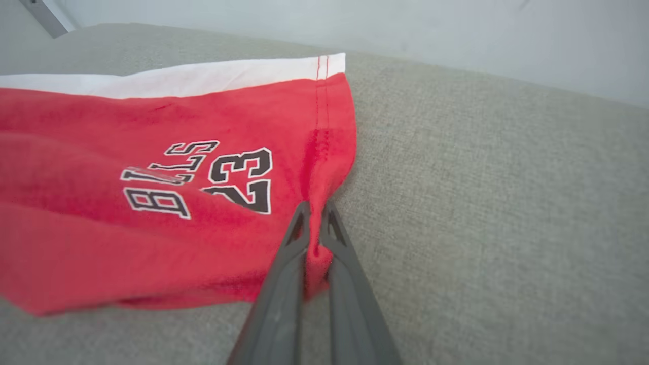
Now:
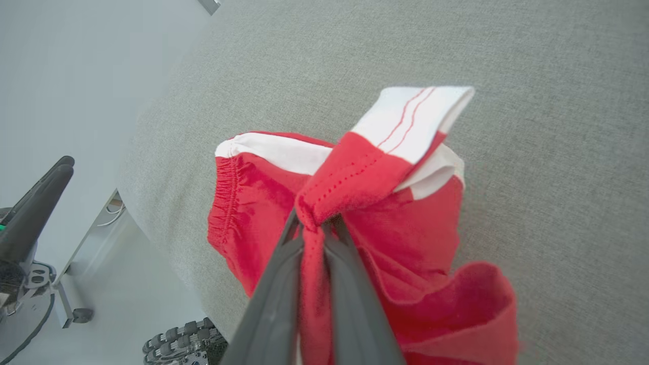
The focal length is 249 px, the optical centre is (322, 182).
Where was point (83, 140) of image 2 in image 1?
out of view
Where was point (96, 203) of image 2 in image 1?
out of view
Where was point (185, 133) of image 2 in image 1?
out of view
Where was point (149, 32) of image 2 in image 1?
out of view
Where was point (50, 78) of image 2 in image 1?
out of view
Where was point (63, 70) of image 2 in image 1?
out of view
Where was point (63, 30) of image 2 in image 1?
out of view
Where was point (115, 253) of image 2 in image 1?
out of view
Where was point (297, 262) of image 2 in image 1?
on the gripper
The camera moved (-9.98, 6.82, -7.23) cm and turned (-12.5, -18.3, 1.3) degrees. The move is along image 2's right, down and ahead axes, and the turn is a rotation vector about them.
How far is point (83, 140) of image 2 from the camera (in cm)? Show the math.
In image 1: out of view, so can't triangulate
Depth by eye ≈ 75.7 cm
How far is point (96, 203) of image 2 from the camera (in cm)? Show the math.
In image 1: out of view, so can't triangulate
Depth by eye ≈ 86.2 cm
